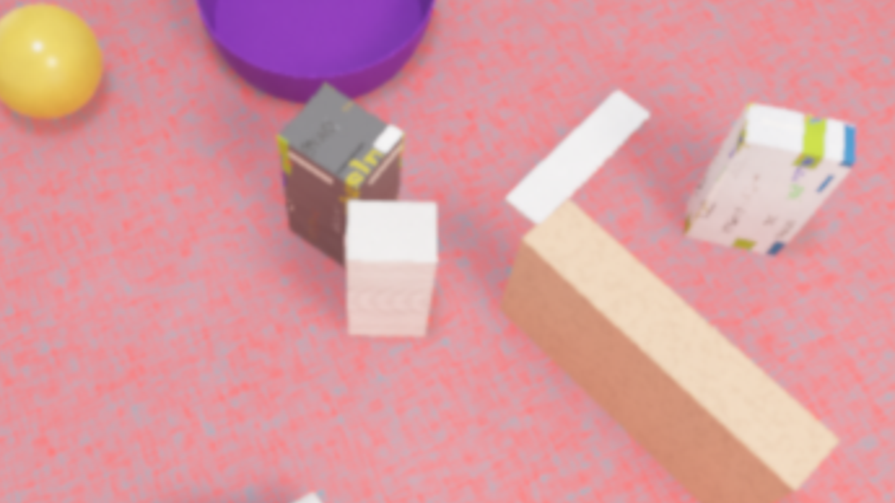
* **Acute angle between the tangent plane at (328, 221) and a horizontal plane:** 90 degrees
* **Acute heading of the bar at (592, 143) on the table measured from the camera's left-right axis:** 48 degrees
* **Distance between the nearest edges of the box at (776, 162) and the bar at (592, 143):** 5.2 cm
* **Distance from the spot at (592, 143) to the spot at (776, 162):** 12.7 cm
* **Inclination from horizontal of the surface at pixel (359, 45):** 0 degrees
